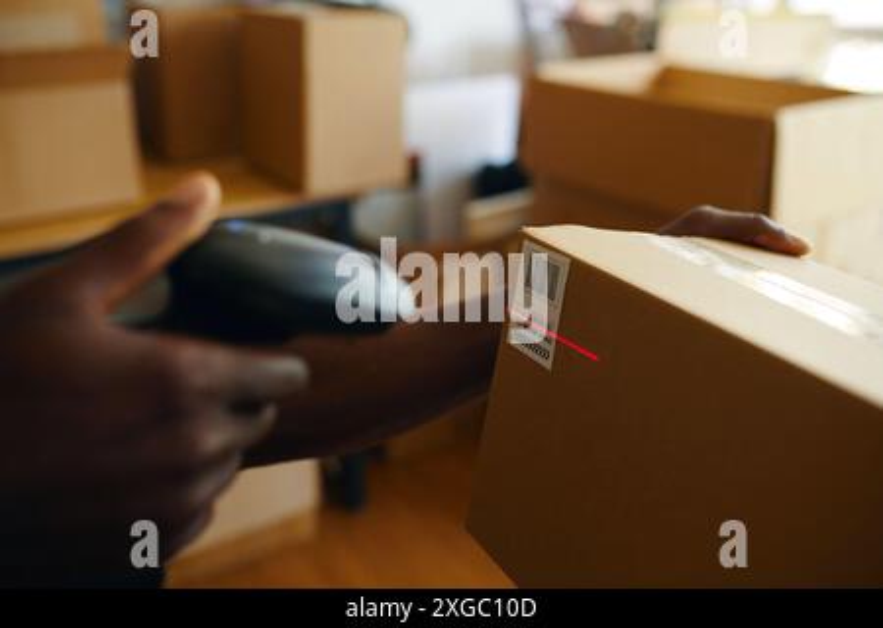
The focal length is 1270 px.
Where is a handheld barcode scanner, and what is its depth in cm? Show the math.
Location: (279, 285)
Endpoints: (171, 281), (411, 293)
Size in the image = sqrt((411 - 171)**2 + (293 - 281)**2) = 240 px
Actual size ~ 9.5 cm
Depth = focal length * actual size / size in the image = 1270 * 9.5 / 240 = 50.3 cm
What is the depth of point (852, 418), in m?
0.452
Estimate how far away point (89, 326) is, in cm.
44.6
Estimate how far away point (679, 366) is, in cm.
49.1
